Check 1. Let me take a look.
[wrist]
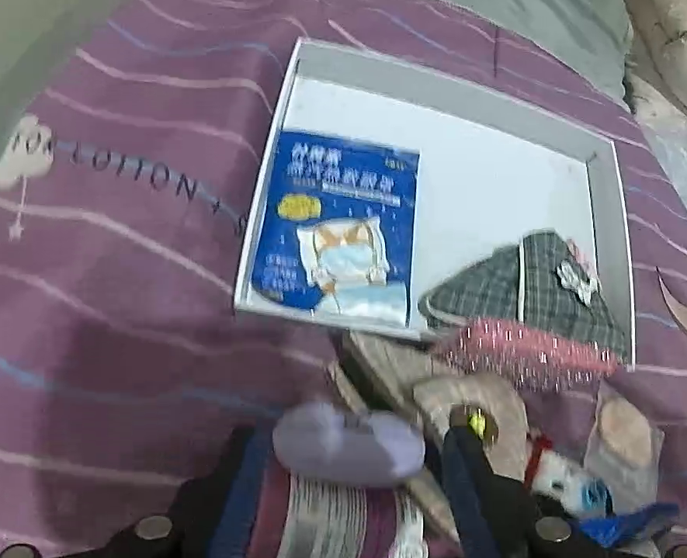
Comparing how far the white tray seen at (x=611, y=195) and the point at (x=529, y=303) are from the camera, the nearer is the point at (x=529, y=303).
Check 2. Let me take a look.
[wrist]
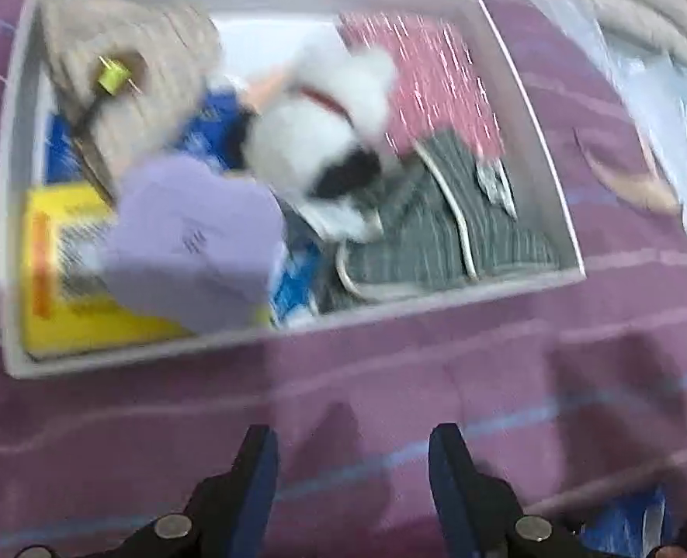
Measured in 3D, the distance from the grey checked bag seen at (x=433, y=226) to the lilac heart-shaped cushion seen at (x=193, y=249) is 0.093 m.
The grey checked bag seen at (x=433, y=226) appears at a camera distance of 0.189 m.
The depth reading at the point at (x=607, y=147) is 0.278 m.
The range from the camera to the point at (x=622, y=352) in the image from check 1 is 0.267 m.
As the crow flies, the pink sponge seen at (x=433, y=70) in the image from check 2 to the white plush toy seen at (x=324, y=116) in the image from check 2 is 0.101 m.
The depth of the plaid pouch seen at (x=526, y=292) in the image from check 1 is 0.271 m.
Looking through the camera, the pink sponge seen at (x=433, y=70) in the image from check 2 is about 0.252 m away.
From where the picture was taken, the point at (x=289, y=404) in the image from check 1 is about 0.234 m away.
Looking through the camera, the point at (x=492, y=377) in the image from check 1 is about 0.231 m away.
